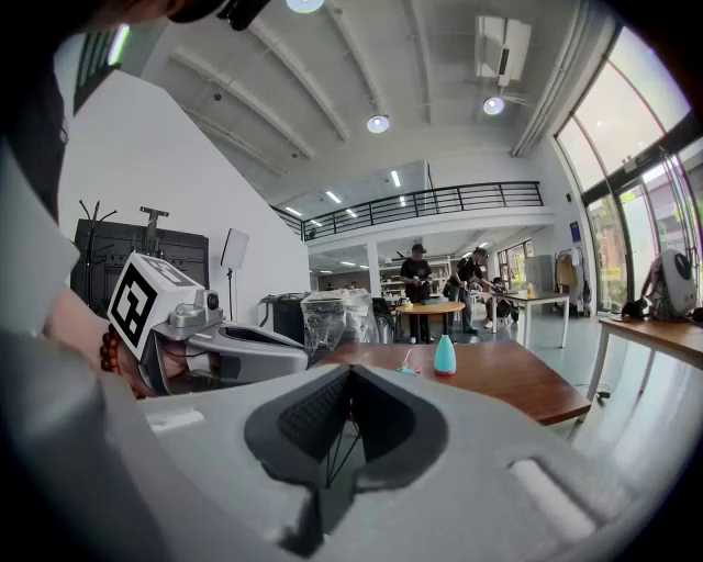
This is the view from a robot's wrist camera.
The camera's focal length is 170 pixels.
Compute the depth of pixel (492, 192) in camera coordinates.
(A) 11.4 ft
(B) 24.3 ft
(A)
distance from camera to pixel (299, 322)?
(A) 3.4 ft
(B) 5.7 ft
(B)
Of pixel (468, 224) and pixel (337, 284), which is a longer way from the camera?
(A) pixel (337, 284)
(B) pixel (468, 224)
(A)
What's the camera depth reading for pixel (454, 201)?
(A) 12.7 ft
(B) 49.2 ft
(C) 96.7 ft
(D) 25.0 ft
(A)
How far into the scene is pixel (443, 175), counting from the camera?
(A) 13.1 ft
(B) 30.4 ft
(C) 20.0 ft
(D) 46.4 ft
(A)
